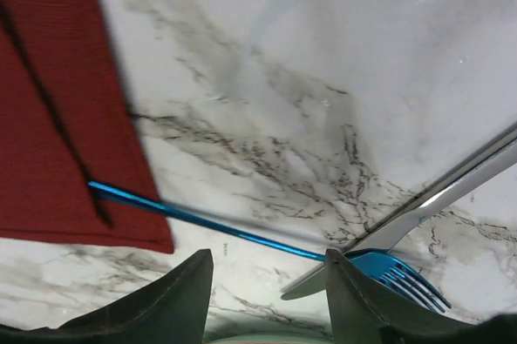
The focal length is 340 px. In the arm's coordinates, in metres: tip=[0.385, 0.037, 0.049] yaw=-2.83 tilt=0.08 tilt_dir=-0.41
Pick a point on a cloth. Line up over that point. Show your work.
Cloth: at (68, 135)
Where the gripper would land: (272, 204)
Error right in the picture ≈ -0.086 m
Error up in the picture ≈ 0.040 m
Picture right, in the arm's axes = (cos(yaw), sin(yaw)) = (cos(-2.83), sin(-2.83)) = (-0.952, -0.307)
Picture up, in the arm's axes = (-sin(yaw), cos(yaw)) = (0.307, -0.952)
Move = error right · picture right + error up · picture up = -0.086 · (-0.952, -0.307) + 0.040 · (0.307, -0.952) = (0.094, -0.012) m
Target = tip + move = (0.385, 0.037) + (0.094, -0.012) = (0.479, 0.025) m
Distance to move = √(0.094² + (-0.012)²) = 0.095 m
Lined up already (within 0.02 m)? 0.095 ≥ 0.02, so no
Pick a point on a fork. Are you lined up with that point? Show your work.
Fork: at (382, 267)
Where the gripper would land: (272, 204)
Error right in the picture ≈ 0.063 m
Error up in the picture ≈ -0.046 m
Picture right, in the arm's axes = (cos(yaw), sin(yaw)) = (cos(-2.83), sin(-2.83)) = (-0.952, -0.307)
Picture up, in the arm's axes = (-sin(yaw), cos(yaw)) = (0.307, -0.952)
Move = error right · picture right + error up · picture up = 0.063 · (-0.952, -0.307) + (-0.046) · (0.307, -0.952) = (-0.074, 0.024) m
Target = tip + move = (0.385, 0.037) + (-0.074, 0.024) = (0.311, 0.061) m
Distance to move = √((-0.074)² + 0.024²) = 0.078 m
Lined up (within 0.02 m)? 0.078 ≥ 0.02, so no
